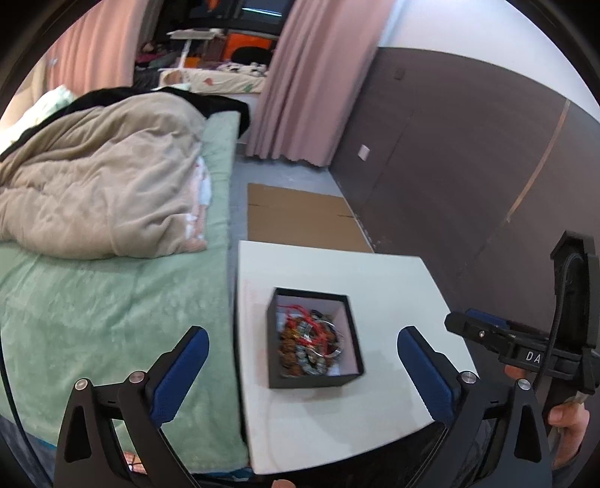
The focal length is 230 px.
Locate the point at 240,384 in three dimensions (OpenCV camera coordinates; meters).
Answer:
(-0.076, 0.153, 0.250)

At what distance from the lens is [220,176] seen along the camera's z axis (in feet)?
1.845

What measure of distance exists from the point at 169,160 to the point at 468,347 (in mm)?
1083

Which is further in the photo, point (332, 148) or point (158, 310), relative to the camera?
point (332, 148)

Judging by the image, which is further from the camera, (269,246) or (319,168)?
(319,168)

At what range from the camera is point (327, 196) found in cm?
156.7

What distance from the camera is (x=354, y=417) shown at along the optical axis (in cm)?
24.8

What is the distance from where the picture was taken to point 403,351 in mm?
101

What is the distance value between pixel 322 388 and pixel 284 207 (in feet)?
3.839

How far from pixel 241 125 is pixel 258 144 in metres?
0.340

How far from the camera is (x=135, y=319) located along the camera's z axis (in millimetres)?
249

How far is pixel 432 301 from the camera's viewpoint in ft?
1.467

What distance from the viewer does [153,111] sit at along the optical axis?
1.377ft

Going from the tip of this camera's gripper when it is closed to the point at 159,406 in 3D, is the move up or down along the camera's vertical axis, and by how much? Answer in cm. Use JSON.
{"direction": "down", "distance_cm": 1.8}

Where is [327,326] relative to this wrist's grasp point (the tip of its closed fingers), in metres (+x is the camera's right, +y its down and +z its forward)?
(0.035, 0.053, 0.171)

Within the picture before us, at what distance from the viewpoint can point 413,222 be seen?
0.992 m

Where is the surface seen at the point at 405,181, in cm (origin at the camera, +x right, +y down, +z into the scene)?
(52.8, -40.5, 104.3)

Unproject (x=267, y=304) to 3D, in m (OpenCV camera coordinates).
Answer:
(-0.051, 0.064, 0.336)

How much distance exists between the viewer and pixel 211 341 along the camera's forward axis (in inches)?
10.80

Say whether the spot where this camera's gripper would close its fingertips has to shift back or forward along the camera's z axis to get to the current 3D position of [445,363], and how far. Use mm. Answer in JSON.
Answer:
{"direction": "back", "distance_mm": 57}

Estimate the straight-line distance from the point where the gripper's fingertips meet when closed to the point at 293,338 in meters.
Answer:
0.157

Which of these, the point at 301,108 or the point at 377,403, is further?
the point at 301,108

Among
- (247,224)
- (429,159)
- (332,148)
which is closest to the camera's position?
(429,159)

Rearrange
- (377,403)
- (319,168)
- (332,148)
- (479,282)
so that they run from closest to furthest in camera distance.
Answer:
(377,403) → (479,282) → (332,148) → (319,168)

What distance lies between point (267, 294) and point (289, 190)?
1.239m

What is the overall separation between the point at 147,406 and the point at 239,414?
21.5 cm

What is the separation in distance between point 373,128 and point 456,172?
0.746 metres
